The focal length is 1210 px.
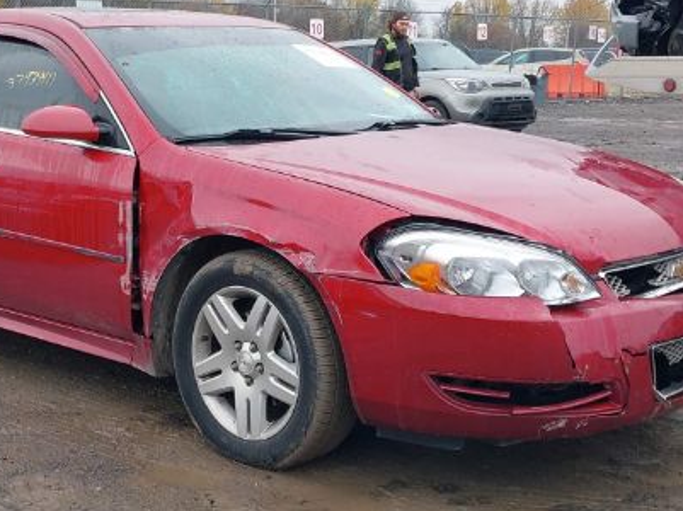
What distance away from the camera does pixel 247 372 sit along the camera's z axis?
4.02 meters

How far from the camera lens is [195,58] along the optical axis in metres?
4.95

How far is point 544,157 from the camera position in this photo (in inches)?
180

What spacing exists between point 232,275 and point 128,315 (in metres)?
0.59

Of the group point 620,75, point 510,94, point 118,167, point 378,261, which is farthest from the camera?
point 510,94

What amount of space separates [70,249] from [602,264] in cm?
197

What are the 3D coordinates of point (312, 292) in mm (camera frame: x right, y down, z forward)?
(-93, 115, 3838)

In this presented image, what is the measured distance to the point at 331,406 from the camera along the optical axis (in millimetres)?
3819

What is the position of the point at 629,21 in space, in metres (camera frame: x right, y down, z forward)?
(2.11, -1.72, 9.00)

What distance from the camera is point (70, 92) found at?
4.71m

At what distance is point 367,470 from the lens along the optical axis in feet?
13.4

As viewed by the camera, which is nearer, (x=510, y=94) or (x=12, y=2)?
(x=510, y=94)

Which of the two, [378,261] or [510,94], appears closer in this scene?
[378,261]

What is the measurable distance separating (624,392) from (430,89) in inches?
547

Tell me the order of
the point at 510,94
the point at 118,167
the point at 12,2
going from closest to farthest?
1. the point at 118,167
2. the point at 510,94
3. the point at 12,2

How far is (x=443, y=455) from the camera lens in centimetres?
427

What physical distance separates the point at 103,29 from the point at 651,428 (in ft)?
8.70

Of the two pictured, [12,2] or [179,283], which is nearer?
[179,283]

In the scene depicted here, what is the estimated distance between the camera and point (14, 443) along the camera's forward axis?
14.1 ft

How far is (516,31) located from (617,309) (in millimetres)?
33944

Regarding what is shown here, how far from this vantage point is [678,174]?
12064mm

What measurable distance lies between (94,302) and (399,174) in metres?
1.28

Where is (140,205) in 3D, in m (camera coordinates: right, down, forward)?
(-0.72, -0.18, 4.30)
